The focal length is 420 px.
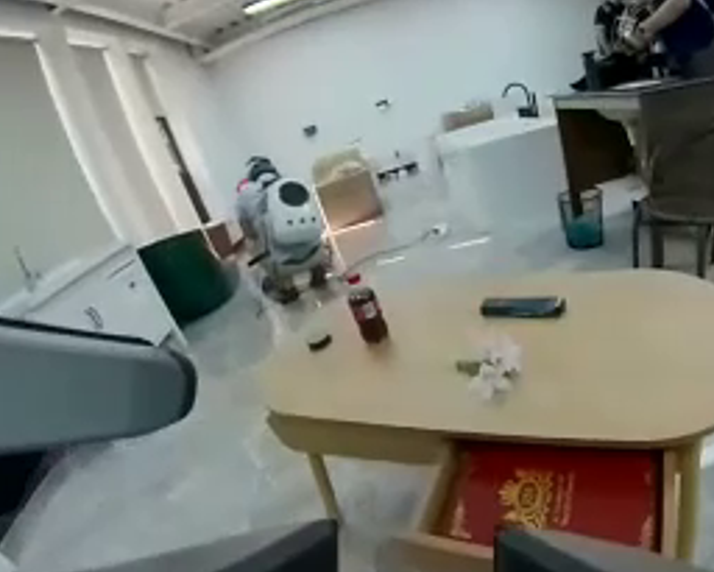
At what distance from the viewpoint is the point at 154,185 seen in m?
4.238

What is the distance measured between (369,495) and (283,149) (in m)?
5.460

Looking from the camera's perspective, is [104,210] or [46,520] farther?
[104,210]

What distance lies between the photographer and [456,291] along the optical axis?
100.6cm

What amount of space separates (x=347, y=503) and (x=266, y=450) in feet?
1.548

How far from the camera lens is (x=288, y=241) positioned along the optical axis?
2461mm

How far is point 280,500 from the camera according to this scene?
121.5 cm

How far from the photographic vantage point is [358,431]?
0.739m

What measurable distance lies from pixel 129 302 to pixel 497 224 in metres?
2.327

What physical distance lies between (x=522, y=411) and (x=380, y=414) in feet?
0.810

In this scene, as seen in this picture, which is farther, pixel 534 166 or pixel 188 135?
pixel 188 135

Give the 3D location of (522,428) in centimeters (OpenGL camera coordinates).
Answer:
(23.7, -20.5, -55.4)

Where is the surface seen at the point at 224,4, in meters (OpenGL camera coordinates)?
(-1.572, 3.210, -4.396)

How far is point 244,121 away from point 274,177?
3.716m

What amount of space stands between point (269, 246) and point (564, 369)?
7.157 feet

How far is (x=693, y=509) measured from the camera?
49.9 centimetres

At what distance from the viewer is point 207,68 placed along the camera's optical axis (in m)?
5.625

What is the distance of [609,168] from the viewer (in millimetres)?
2084

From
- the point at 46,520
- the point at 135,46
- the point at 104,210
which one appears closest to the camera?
the point at 46,520

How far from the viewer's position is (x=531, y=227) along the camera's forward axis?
2503 millimetres

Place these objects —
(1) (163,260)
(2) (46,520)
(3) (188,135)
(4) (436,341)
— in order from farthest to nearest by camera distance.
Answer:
(3) (188,135) > (1) (163,260) > (2) (46,520) > (4) (436,341)

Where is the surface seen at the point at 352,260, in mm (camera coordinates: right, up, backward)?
(-34, 190, -3182)

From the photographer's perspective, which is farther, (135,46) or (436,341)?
(135,46)
